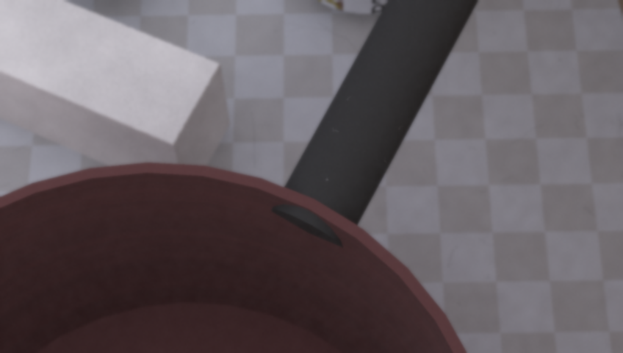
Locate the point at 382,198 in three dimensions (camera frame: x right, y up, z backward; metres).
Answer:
(0.024, -0.008, -0.413)

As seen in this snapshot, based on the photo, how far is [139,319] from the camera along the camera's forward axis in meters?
0.39

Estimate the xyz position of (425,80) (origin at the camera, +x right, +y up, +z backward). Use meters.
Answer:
(0.030, 0.025, -0.320)

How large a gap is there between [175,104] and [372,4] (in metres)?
0.09

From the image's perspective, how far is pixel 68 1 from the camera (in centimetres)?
44.9

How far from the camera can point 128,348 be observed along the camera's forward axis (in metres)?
0.39

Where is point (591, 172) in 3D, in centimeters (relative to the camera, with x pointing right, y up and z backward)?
(9.5, 0.1, -41.6)

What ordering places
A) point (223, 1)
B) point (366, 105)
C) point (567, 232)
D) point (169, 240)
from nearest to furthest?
point (366, 105), point (169, 240), point (567, 232), point (223, 1)

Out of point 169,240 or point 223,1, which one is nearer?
point 169,240

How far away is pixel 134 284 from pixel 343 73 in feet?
0.36

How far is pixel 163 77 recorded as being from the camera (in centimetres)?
38.7

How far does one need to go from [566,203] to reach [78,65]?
166mm

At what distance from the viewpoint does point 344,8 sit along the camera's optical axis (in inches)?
17.18

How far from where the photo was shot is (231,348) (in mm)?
387

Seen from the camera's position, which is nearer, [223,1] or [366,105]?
[366,105]

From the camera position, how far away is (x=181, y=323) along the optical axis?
0.39 meters

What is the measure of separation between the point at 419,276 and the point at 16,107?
14.6 centimetres

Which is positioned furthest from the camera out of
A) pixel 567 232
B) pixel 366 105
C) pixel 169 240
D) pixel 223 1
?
pixel 223 1

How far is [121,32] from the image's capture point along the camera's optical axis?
1.294 ft

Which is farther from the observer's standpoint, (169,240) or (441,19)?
(169,240)

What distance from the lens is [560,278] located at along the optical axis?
400mm

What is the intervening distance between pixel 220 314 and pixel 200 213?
0.224 feet

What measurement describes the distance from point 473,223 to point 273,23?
0.10 meters
